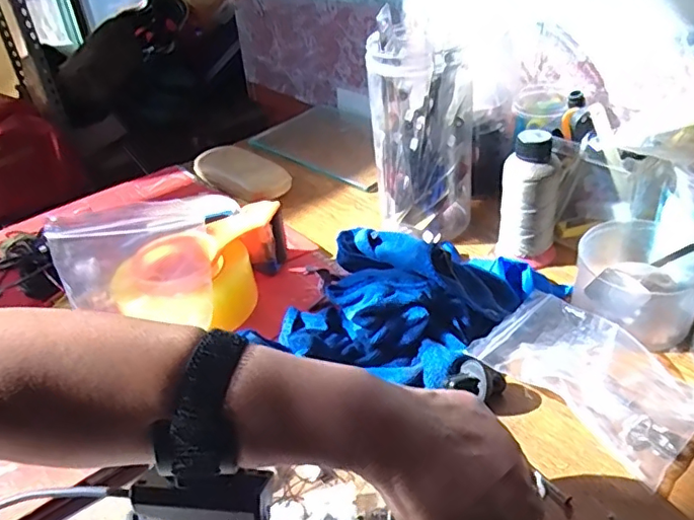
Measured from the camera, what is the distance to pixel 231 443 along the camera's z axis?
0.254m

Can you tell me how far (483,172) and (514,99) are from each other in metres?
0.083

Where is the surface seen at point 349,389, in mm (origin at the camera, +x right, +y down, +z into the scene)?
(1, 64, 278)

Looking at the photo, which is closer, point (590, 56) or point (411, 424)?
point (411, 424)

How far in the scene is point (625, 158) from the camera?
495 mm

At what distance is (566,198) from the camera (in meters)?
0.553

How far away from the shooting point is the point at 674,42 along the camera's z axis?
0.527 meters

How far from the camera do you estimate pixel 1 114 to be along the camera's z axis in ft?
4.280

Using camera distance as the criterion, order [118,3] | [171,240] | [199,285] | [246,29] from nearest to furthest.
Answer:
1. [199,285]
2. [171,240]
3. [246,29]
4. [118,3]

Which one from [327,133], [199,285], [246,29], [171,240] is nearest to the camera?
[199,285]

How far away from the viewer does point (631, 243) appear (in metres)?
0.517

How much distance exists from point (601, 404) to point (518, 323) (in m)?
0.085

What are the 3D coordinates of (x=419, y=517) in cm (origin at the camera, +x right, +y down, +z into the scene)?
(3.6, 12.7, 27.8)

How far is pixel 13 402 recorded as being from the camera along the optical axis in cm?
23.3

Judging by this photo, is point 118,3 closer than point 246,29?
No

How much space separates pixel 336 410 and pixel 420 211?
0.360 meters

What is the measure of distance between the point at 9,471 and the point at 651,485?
0.436m

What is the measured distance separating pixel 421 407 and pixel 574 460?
0.164 meters

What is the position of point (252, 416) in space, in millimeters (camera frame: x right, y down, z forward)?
(-42, 70, 254)

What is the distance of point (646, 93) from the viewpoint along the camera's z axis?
0.560m

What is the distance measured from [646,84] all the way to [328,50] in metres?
0.472

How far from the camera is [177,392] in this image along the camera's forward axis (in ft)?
0.830
